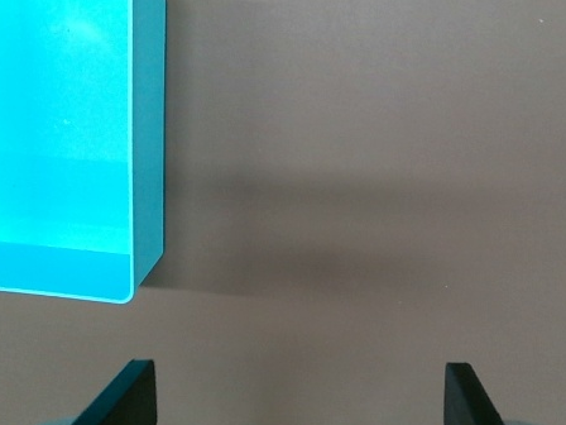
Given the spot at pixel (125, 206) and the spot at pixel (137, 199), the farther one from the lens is the spot at pixel (125, 206).
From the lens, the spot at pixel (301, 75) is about 52.5 cm away.
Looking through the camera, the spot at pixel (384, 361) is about 60.4 cm away.
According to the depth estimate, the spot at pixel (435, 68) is 50.2 cm from the camera.
